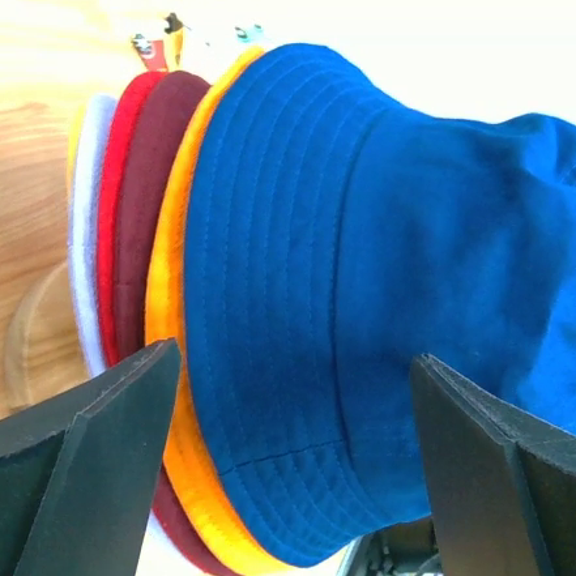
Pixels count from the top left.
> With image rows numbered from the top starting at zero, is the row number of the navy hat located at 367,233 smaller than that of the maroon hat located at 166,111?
No
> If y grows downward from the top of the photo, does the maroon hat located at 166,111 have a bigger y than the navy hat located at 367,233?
No
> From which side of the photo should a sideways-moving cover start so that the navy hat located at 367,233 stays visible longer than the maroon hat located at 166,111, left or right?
Left
